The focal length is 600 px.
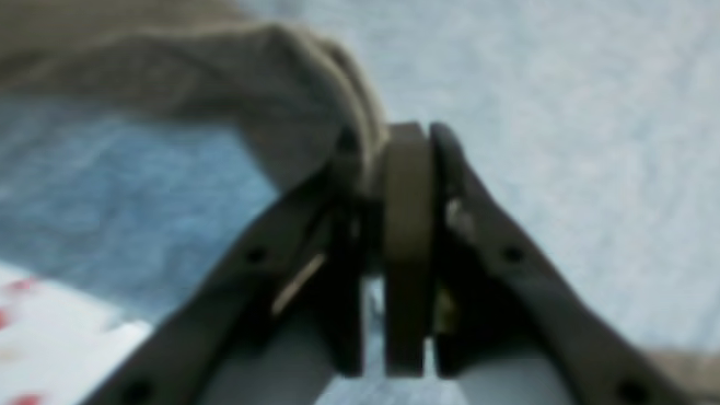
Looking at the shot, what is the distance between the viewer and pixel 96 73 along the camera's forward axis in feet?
0.520

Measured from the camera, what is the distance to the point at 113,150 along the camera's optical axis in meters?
0.164

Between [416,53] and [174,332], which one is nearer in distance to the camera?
[174,332]

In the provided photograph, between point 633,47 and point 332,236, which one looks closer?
point 332,236

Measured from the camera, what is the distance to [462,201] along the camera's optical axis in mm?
98

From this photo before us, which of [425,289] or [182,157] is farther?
[182,157]

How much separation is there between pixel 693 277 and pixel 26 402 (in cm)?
26.5

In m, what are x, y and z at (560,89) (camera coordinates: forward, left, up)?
(0.223, -0.077, 0.043)

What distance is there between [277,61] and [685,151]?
197mm

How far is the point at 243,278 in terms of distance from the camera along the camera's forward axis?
0.273ft

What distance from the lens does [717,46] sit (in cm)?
25.3

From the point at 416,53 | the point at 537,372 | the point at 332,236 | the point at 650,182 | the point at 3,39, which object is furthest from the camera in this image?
the point at 650,182

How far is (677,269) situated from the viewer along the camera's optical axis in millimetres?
260

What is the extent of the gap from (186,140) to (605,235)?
0.171 metres

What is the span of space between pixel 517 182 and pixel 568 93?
0.041 metres

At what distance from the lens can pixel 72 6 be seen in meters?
0.154

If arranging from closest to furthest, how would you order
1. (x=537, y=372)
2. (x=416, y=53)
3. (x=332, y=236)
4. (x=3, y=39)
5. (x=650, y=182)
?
(x=537, y=372), (x=332, y=236), (x=3, y=39), (x=416, y=53), (x=650, y=182)

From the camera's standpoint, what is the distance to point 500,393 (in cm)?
8.6

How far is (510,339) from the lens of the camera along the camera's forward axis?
79 millimetres

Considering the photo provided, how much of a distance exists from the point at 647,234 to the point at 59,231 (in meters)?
0.224

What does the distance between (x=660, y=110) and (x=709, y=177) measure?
48 millimetres

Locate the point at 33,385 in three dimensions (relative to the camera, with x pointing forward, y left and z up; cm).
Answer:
(17.2, 9.2, -5.2)

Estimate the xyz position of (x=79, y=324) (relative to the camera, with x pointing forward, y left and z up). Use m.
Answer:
(0.173, 0.079, -0.035)
